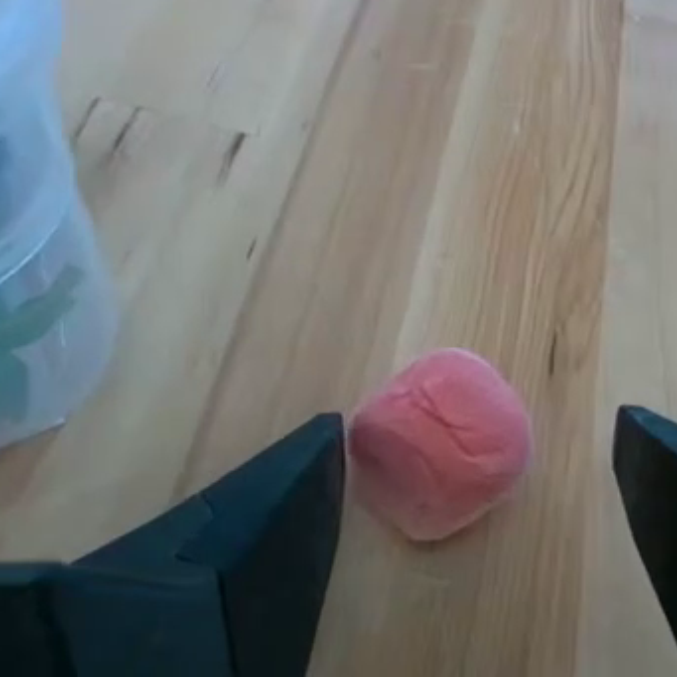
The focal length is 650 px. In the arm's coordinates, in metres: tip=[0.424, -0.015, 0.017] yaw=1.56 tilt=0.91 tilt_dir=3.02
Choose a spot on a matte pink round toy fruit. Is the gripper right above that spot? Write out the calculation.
Matte pink round toy fruit: at (441, 439)
Where the gripper would land: (476, 439)
Offset right in the picture: about -0.006 m
Offset up in the picture: about 0.000 m
Picture right, in the arm's axes = (cos(yaw), sin(yaw)) = (cos(1.56), sin(1.56)) = (0.011, 1.000)
Picture up, in the arm's axes = (-sin(yaw), cos(yaw)) = (-1.000, 0.011)
Move = offset right * picture right + offset up * picture up = -0.006 * (0.011, 1.000) + 0.000 * (-1.000, 0.011) = (0.000, -0.006) m
New position = tip + move = (0.424, -0.015) + (0.000, -0.006) = (0.424, -0.021) m
Distance to move = sqrt(0.000^2 + (-0.006)^2) = 0.006 m
Lined up (within 0.02 m)? 0.006 < 0.02, so yes
